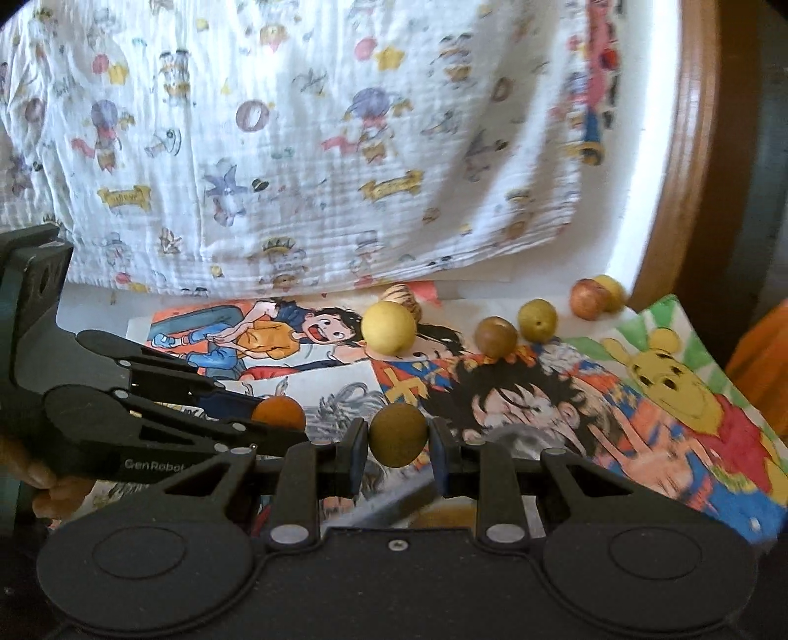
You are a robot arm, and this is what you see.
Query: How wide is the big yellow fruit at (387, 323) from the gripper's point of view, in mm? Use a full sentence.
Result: The physical width of the big yellow fruit at (387, 323) comes out to 54 mm.
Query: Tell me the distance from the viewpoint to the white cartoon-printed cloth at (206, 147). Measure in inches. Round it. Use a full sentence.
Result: The estimated depth of the white cartoon-printed cloth at (206, 147) from the camera is 12 in.
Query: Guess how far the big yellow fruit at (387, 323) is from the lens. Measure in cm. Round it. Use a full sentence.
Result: From where the picture was taken, the big yellow fruit at (387, 323) is about 37 cm away.
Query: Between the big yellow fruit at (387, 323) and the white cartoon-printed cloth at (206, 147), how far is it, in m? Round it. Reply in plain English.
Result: Straight-line distance, the white cartoon-printed cloth at (206, 147) to the big yellow fruit at (387, 323): 0.27 m.
